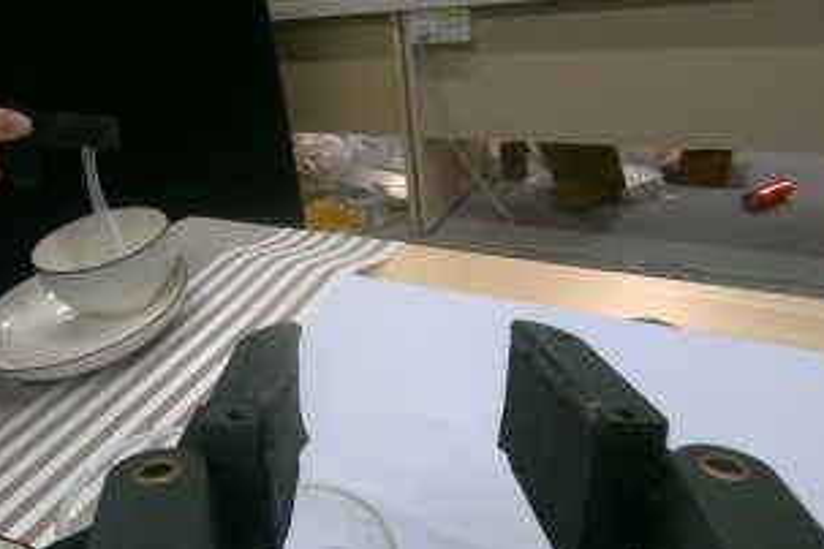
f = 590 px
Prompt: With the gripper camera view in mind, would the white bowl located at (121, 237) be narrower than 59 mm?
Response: Nope.

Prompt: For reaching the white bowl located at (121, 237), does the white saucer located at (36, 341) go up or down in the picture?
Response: Up.

